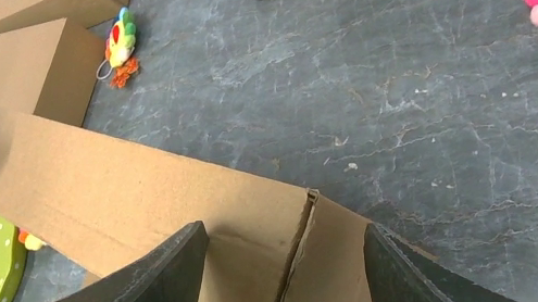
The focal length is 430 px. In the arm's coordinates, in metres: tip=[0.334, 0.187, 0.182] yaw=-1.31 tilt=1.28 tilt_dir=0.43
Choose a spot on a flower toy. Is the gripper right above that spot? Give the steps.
Flower toy: at (120, 58)
Where the gripper would land: (285, 233)
Offset right in the picture ≈ -0.313 m
Offset up in the picture ≈ 0.283 m
Picture right, in the arm's axes = (cos(yaw), sin(yaw)) = (cos(-1.31), sin(-1.31)) = (0.258, -0.966)
Picture up, in the arm's axes = (-sin(yaw), cos(yaw)) = (0.966, 0.258)
Move = offset right × picture right + offset up × picture up = -0.313 × (0.258, -0.966) + 0.283 × (0.966, 0.258) = (0.193, 0.375) m
Goal = tip + move = (0.334, 0.187) + (0.193, 0.375) = (0.527, 0.562) m
Distance to move = √(0.193² + 0.375²) = 0.422 m
Lined up (within 0.02 m)? 0.422 ≥ 0.02, so no
